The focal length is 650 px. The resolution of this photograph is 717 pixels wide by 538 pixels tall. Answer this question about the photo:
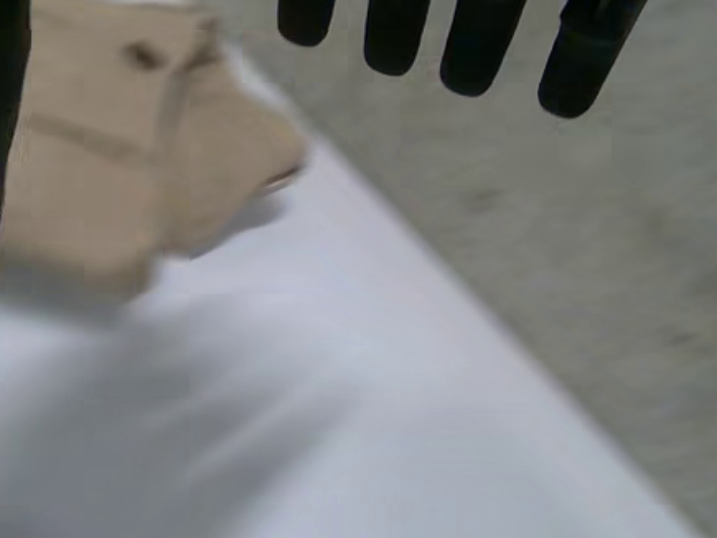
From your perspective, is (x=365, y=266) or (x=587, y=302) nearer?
(x=365, y=266)

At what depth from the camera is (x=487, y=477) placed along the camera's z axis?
0.393 metres

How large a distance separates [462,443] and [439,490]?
0.199 ft

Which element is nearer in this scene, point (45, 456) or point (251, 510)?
point (45, 456)

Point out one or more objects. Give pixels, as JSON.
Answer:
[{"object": "shorts", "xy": [122, 154]}]

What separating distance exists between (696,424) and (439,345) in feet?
0.841

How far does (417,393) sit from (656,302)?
27.8cm

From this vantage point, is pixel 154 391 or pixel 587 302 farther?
pixel 587 302

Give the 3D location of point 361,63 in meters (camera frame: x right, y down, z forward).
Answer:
(0.002, -0.202, 0.639)

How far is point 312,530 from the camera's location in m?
0.260

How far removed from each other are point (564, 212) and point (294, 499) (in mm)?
412

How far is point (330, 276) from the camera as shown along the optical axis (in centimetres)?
43.9

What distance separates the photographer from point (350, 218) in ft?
1.804

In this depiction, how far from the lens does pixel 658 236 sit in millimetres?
567

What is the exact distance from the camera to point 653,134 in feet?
1.827

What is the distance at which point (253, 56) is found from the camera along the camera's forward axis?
0.682m

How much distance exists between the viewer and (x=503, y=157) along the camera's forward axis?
1.981 feet

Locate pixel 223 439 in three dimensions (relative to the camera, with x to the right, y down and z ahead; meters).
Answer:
(-0.055, 0.069, 0.260)
